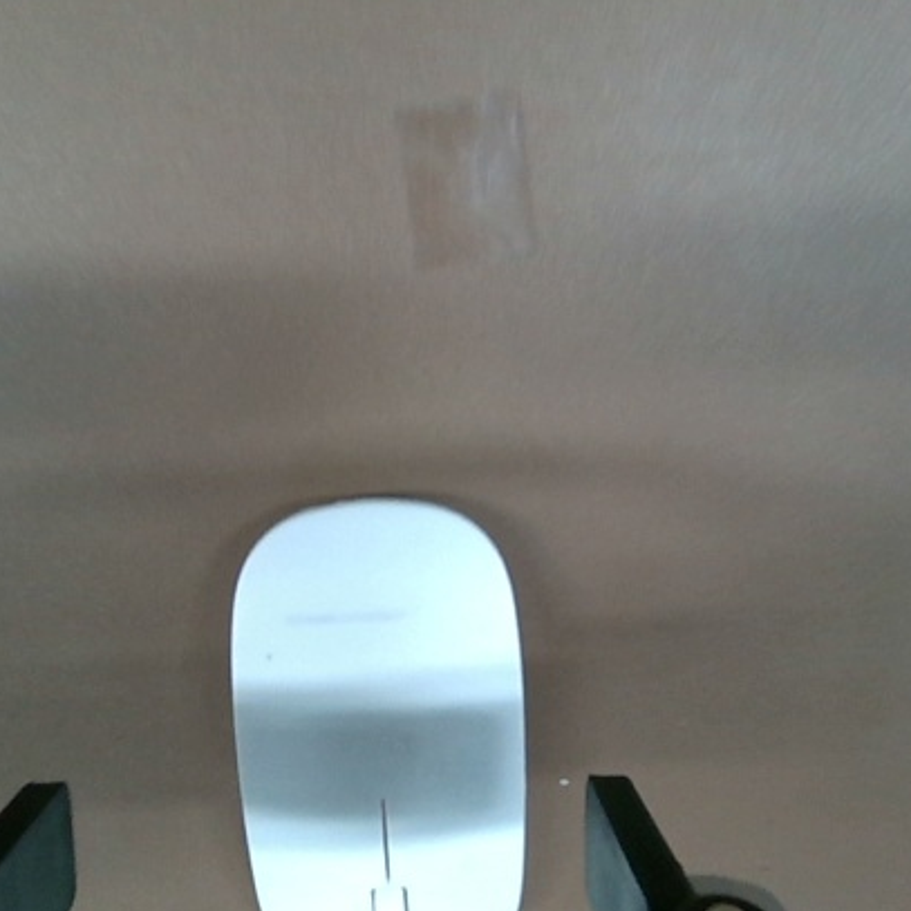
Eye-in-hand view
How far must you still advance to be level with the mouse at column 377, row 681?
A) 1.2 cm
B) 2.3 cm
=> A
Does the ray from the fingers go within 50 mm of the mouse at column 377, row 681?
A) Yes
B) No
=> A
